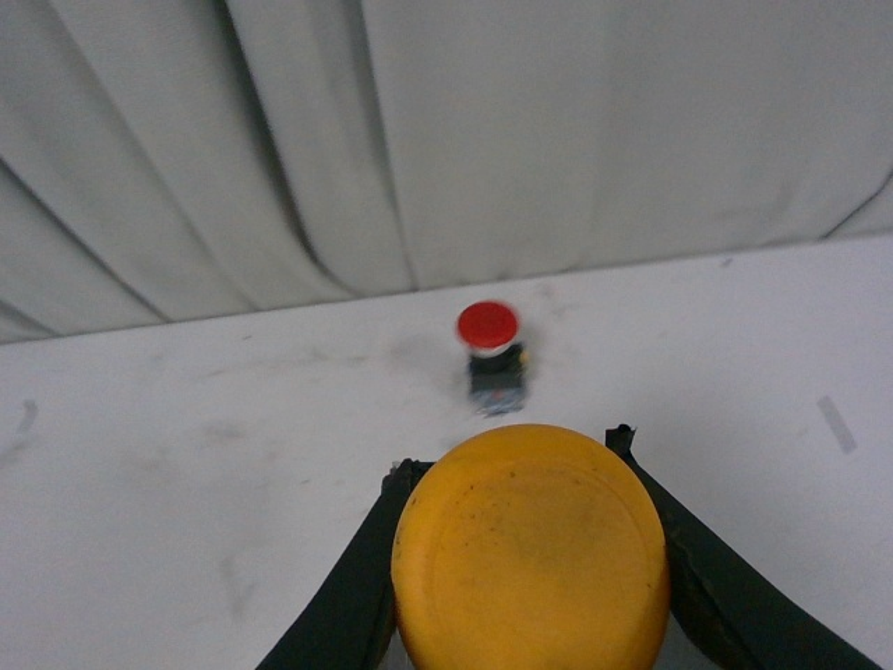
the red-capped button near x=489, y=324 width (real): 3.8 centimeters
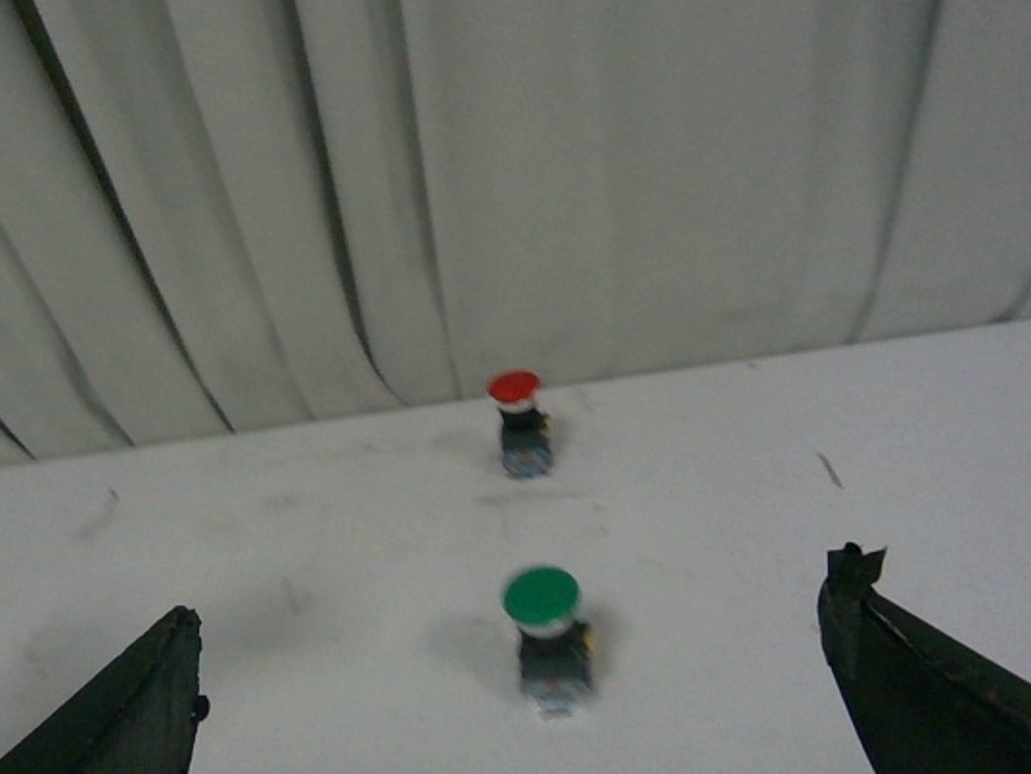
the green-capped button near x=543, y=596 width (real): 3.6 centimeters
